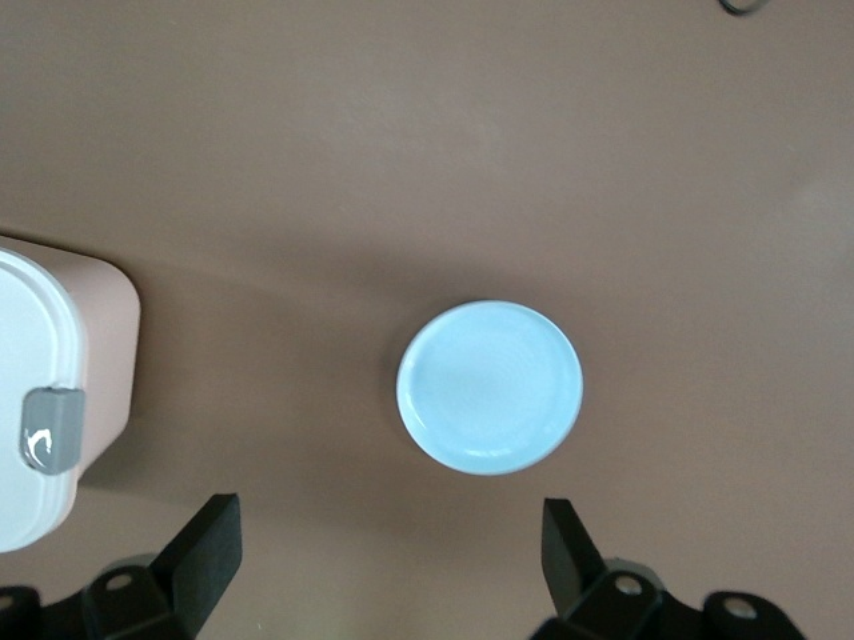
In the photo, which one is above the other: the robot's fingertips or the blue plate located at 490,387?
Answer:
the blue plate located at 490,387
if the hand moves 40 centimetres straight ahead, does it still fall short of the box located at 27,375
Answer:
no
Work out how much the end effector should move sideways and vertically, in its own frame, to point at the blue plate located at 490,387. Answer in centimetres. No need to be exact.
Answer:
right 8 centimetres / down 5 centimetres
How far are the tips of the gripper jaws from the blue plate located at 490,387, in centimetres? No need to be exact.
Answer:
37 centimetres
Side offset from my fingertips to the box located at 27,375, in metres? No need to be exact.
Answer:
left 0.27 metres
